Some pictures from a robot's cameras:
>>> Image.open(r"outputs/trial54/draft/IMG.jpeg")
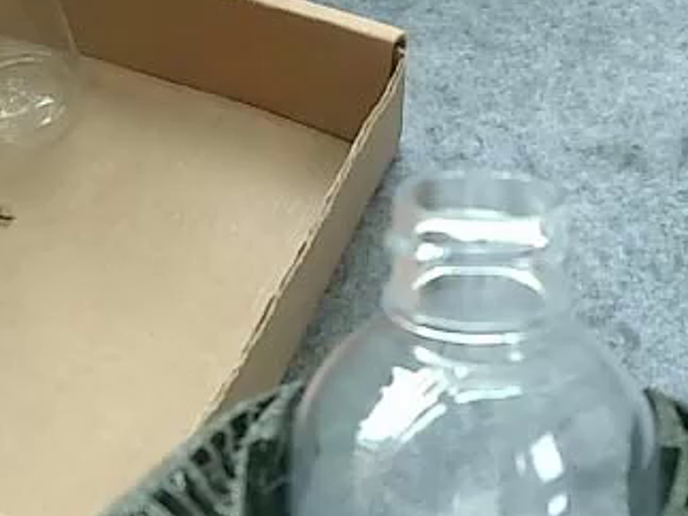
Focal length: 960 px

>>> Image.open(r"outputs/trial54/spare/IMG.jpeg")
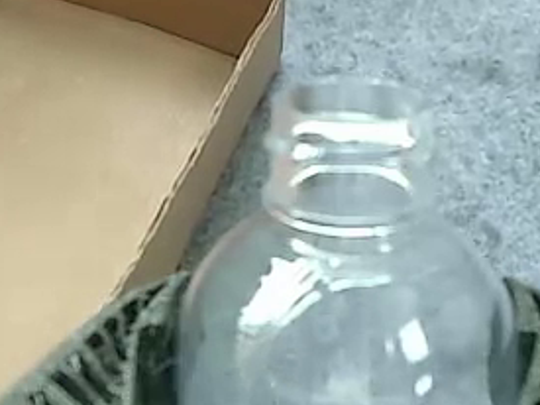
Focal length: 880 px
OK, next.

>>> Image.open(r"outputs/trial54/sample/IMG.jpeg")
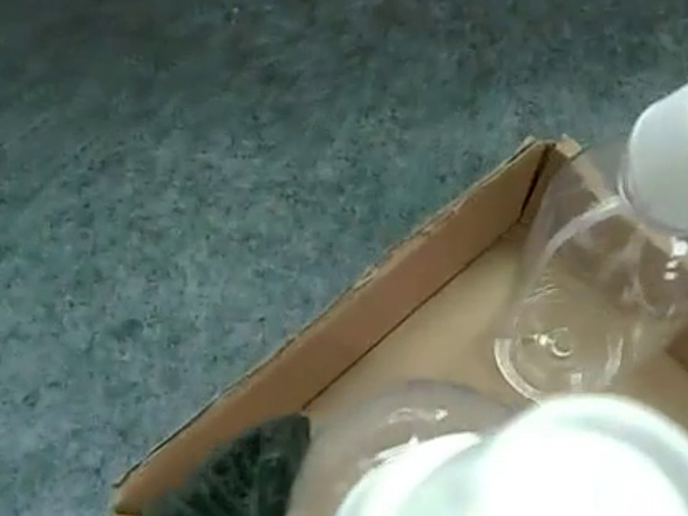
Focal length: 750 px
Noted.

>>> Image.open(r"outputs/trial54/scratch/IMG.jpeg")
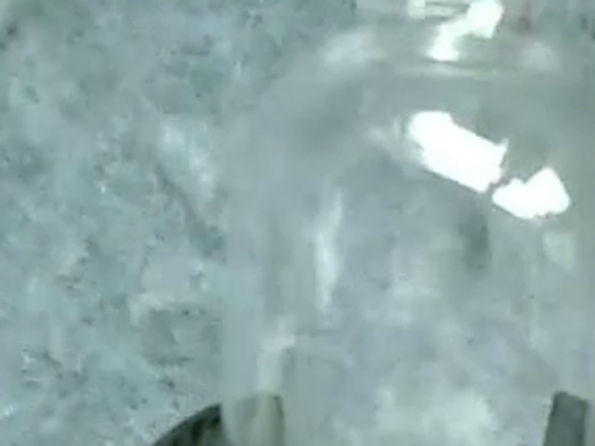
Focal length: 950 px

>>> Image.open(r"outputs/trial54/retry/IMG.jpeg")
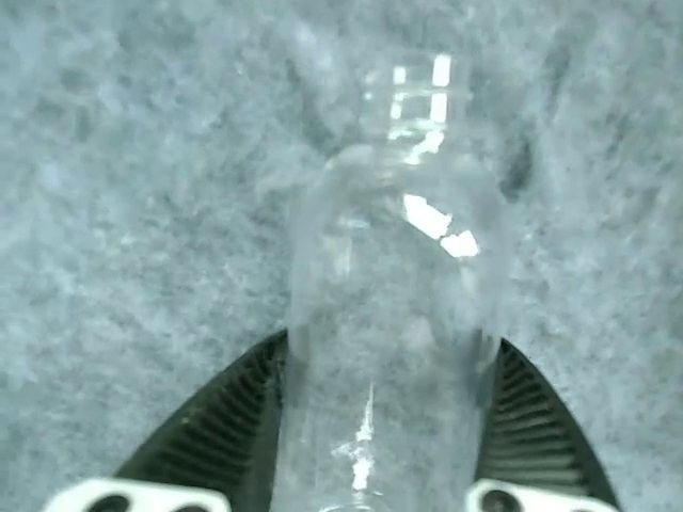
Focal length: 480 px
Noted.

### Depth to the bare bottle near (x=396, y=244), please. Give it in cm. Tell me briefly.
10.6cm.

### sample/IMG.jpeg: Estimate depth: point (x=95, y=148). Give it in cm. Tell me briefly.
Around 25.8cm.

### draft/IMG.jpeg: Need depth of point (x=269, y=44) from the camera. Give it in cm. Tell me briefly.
26.8cm from the camera.

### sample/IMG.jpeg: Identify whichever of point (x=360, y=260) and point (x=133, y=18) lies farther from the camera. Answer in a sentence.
My answer is point (x=133, y=18).

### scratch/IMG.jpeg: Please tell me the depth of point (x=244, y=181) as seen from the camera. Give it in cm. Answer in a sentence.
The camera is 17.0cm from point (x=244, y=181).

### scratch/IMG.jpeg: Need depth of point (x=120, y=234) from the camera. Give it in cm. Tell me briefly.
Roughly 17.2cm from the viewpoint.

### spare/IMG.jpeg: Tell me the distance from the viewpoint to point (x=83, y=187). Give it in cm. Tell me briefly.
Maybe 25.6cm.

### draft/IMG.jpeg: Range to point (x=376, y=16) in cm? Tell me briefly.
Estimated at 31.6cm.

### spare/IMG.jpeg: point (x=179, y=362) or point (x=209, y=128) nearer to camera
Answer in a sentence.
Point (x=179, y=362) is the nearer one.

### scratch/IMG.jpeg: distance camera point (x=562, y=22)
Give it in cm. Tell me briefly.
Roughly 16.3cm from the viewpoint.

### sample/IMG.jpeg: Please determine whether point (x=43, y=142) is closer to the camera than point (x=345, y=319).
no

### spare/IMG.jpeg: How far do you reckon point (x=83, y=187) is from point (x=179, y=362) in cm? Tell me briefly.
Estimated: 14.6cm.

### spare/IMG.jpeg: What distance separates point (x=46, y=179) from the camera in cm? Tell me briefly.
25.7cm from the camera.

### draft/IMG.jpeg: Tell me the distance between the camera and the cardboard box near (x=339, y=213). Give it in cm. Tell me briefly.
23.9cm from the camera.

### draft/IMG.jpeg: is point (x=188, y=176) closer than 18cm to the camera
no

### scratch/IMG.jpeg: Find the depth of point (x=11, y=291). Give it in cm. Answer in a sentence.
Its depth is about 17.5cm.

